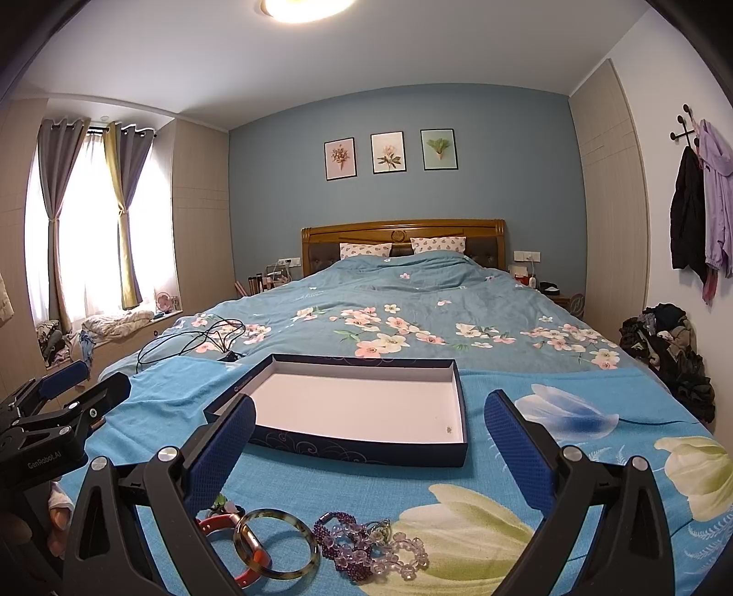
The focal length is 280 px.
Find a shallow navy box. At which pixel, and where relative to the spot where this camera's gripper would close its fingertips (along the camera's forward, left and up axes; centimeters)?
(362, 447), offset (11.6, 0.6, -8.6)

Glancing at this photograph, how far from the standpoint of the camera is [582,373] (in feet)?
1.162

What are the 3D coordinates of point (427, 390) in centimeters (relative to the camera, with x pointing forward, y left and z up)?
(37.9, -8.4, -10.2)

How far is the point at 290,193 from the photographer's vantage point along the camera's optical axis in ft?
8.266

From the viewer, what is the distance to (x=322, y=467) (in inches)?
9.76

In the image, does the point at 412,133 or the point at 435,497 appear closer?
the point at 435,497

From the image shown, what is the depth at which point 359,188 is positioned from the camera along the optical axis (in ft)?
7.723

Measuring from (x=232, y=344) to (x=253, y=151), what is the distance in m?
2.586

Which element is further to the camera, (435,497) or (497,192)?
(497,192)

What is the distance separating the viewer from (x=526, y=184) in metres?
1.969

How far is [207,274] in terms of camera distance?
8.245 ft

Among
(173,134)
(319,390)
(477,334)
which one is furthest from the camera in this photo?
(173,134)

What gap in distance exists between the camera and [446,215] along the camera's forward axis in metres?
2.235

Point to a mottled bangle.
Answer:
(276,543)

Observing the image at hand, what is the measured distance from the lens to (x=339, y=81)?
1854mm

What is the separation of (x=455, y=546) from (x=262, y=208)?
3.038 m

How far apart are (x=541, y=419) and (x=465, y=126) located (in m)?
2.550

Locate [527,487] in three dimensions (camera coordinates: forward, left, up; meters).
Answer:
(0.065, -0.050, -0.053)

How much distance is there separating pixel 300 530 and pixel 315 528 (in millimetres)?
12
